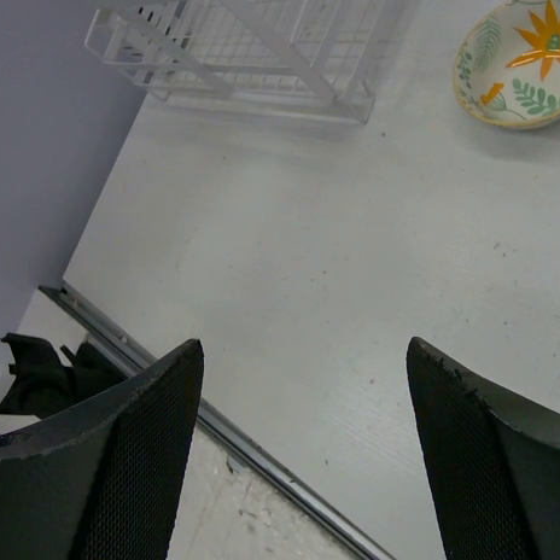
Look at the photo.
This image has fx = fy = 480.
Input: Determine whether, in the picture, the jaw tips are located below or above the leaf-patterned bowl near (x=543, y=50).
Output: In the picture, the jaw tips are below the leaf-patterned bowl near (x=543, y=50).
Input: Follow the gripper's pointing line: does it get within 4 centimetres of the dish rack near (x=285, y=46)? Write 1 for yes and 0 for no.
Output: 0
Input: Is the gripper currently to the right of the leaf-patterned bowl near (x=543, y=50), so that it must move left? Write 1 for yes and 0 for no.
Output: 0
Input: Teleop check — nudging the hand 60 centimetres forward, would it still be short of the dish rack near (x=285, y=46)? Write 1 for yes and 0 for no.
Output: 0
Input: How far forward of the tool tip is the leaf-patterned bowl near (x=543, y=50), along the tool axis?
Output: Close to 12.8 inches.
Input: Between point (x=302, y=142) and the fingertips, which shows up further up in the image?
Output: Point (x=302, y=142) is further up in the image.
